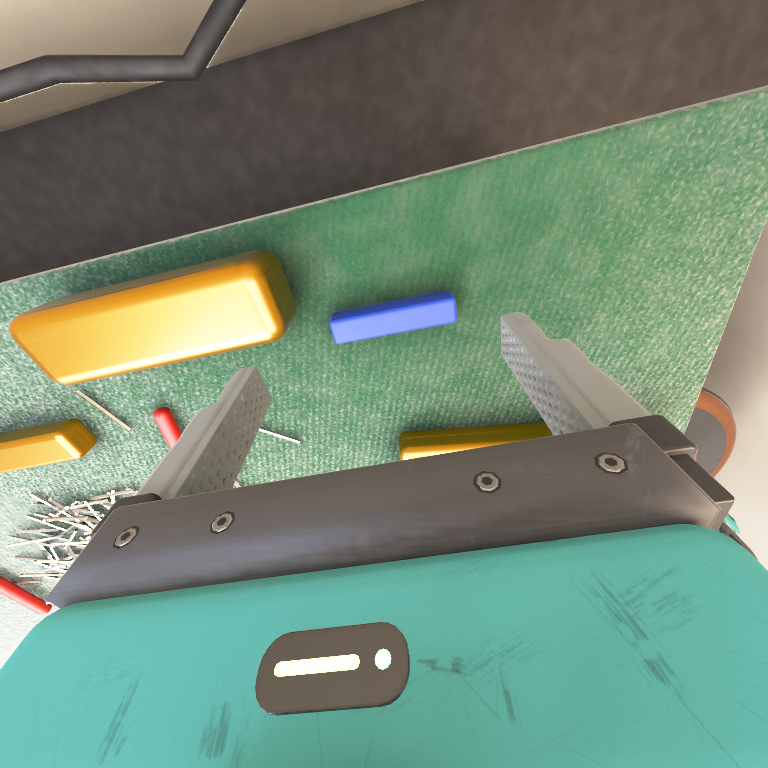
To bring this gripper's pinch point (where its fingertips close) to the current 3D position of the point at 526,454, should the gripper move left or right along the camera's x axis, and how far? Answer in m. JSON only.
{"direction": "right", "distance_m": 0.029}

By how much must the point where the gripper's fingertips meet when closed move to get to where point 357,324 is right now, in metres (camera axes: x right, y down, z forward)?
(-0.026, -0.054, 0.209)

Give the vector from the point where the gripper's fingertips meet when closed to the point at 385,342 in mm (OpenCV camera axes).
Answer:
(5, -40, 255)

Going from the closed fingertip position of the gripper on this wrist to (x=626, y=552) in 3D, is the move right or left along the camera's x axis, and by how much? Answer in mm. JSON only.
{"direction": "right", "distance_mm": 35}

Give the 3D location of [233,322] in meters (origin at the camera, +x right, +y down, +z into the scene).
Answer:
(-0.139, -0.057, 0.304)

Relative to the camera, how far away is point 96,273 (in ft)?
1.164

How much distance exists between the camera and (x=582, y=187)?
319 mm

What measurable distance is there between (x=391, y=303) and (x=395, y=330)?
31mm

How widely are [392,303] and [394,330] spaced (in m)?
0.030

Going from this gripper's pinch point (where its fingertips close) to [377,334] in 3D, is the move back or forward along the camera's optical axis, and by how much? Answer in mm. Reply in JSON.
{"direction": "forward", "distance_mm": 216}

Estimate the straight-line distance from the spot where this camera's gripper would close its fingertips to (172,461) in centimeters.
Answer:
8.8

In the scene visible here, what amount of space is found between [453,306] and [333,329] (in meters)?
0.132

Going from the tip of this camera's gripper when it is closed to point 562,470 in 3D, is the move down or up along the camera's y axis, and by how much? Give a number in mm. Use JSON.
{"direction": "down", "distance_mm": 26}

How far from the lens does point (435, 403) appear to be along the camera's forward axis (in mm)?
460

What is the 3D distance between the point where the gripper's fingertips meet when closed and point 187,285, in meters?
0.230

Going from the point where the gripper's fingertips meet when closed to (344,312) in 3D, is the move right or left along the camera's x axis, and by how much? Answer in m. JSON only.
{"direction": "left", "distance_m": 0.042}

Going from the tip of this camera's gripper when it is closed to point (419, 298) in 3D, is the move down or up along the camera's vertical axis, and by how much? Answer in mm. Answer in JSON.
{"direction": "up", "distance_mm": 83}

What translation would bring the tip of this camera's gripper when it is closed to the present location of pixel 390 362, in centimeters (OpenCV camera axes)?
(1.1, -1.7, 27.0)

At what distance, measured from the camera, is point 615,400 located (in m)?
0.085

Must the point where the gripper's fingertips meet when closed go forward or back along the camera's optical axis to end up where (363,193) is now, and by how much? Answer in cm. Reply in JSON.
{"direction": "forward", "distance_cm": 16.7}
